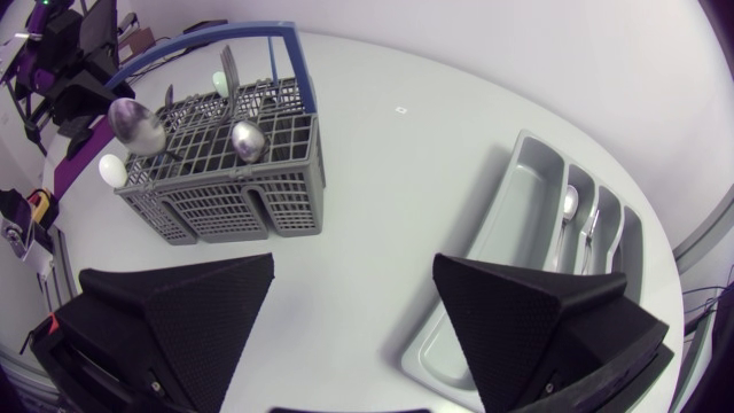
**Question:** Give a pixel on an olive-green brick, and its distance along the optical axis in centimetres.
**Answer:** No olive-green brick in view, so I can't say.

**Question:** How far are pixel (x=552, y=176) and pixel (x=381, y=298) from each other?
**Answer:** 31.0 cm.

